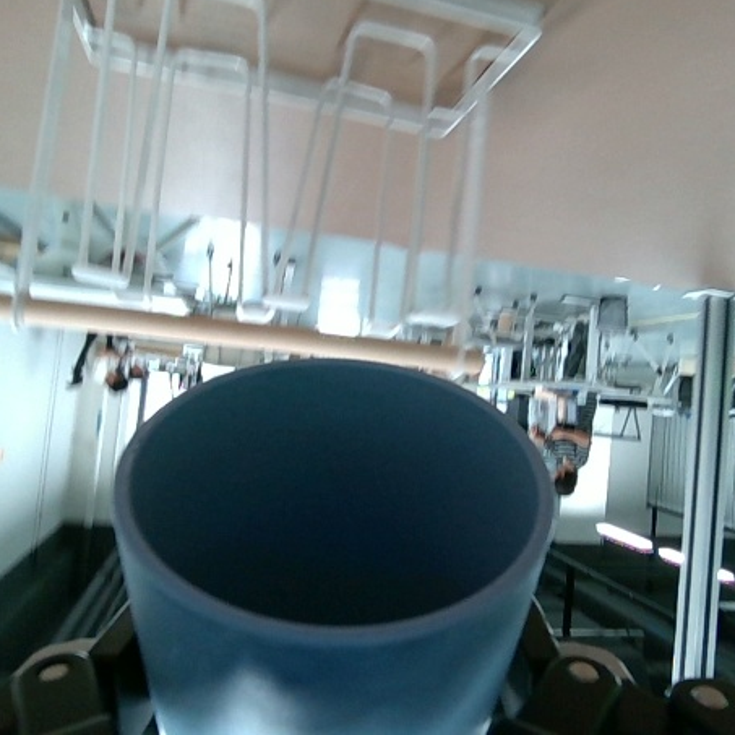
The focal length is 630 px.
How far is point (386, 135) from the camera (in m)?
0.46
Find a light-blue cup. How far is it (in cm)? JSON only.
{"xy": [331, 523], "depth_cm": 14.2}
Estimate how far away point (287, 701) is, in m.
0.08
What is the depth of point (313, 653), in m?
0.08
